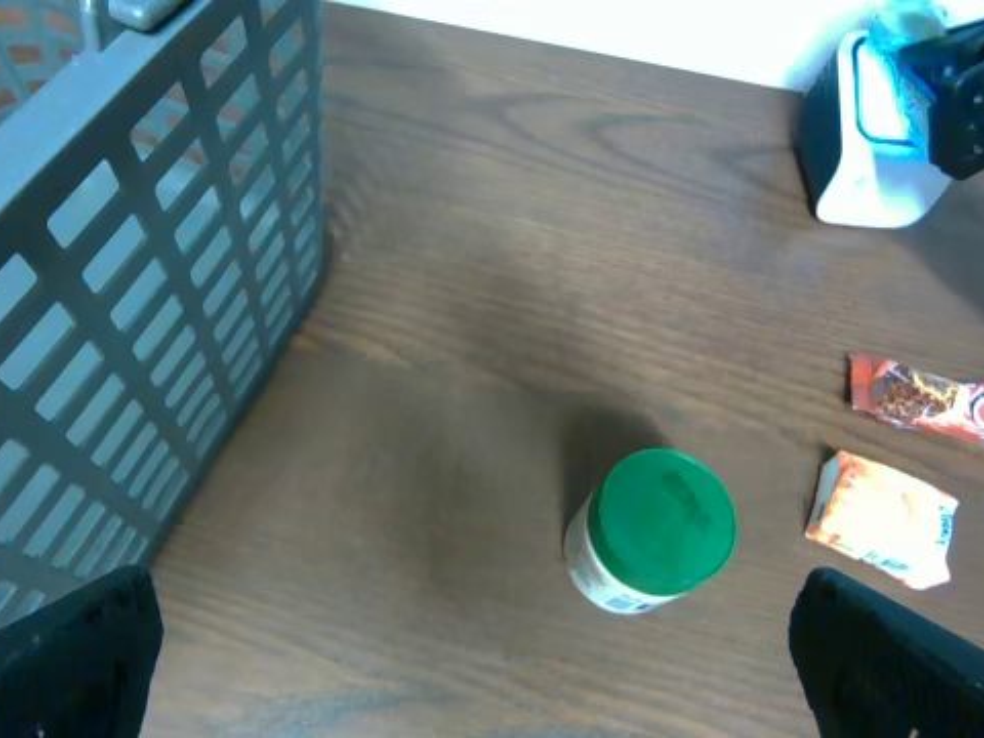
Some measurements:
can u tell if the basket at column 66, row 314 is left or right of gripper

Left, judging by the image.

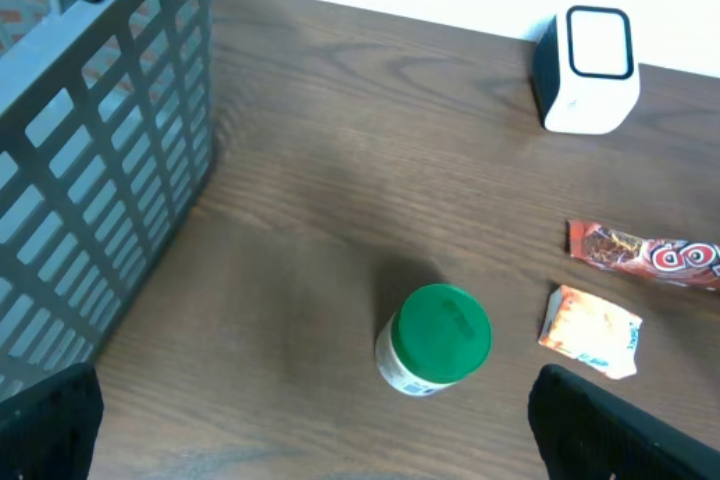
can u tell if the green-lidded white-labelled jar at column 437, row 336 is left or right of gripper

Right, judging by the image.

